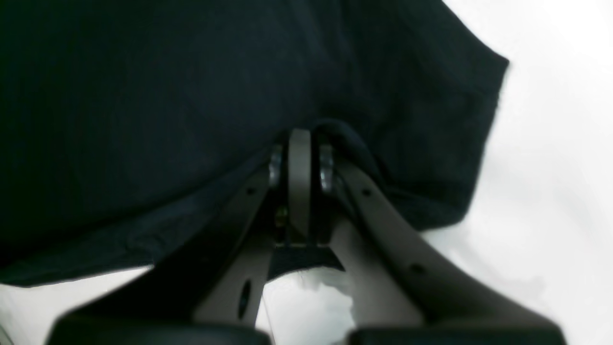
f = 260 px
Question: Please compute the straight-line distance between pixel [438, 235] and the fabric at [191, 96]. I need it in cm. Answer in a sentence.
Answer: Going straight from pixel [438, 235] to the fabric at [191, 96] covers 17.5 cm.

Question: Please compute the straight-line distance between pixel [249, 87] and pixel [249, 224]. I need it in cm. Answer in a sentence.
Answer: Going straight from pixel [249, 87] to pixel [249, 224] covers 11.1 cm.

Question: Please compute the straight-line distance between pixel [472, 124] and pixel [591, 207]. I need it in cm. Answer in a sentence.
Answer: Going straight from pixel [472, 124] to pixel [591, 207] covers 8.1 cm.

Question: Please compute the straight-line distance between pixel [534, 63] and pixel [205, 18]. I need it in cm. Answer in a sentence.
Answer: Going straight from pixel [534, 63] to pixel [205, 18] covers 19.1 cm.

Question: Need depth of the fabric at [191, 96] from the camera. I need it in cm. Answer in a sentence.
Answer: From where the picture was taken, the fabric at [191, 96] is about 16.2 cm away.

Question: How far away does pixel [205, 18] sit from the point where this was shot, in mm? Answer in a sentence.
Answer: The range from the camera to pixel [205, 18] is 160 mm.

